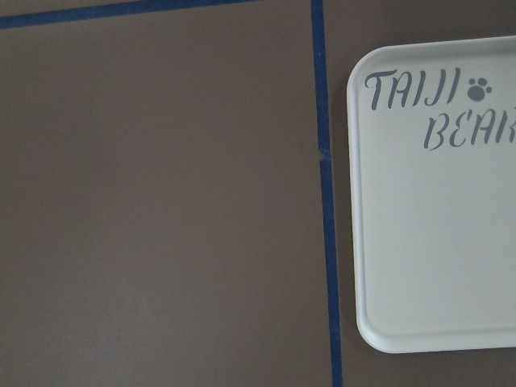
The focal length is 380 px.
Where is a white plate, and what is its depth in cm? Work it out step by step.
Location: (435, 243)
Endpoints: (431, 43), (431, 351)
Size in the image = 351 − 43 = 308 px
Real size ≈ 27.1 cm
Distance from the camera = focal length × real size ÷ size in the image = 380 × 27.1 ÷ 308 = 33.4 cm
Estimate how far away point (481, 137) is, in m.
0.317
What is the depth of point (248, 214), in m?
0.339
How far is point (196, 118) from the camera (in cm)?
32.8
